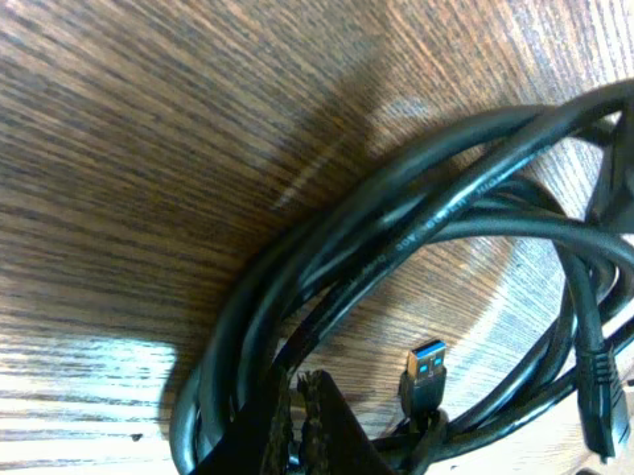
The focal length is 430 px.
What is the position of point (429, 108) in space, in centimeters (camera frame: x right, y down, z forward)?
(2.2, -2.5, 8.4)

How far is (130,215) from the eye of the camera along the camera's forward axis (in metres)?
0.064

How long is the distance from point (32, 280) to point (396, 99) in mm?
67

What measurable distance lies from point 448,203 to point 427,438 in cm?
10.1

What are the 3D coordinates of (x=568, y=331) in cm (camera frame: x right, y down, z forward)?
(8.0, 3.0, 13.7)

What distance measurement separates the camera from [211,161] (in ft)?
0.216

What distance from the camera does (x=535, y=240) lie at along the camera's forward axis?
5.69 inches

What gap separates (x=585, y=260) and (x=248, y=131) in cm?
9.5

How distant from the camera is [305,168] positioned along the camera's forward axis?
7.6 cm

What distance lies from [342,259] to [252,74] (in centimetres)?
3.8

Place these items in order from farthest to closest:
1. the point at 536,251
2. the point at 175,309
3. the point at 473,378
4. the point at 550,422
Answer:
the point at 550,422
the point at 473,378
the point at 536,251
the point at 175,309

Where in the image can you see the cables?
(433, 210)

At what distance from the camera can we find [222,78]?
0.060 m

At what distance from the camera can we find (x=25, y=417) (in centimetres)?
7.4

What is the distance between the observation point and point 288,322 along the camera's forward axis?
9.6 cm

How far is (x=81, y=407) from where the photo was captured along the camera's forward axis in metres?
0.079

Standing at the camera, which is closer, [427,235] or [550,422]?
[427,235]

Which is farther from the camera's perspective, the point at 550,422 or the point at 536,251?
the point at 550,422
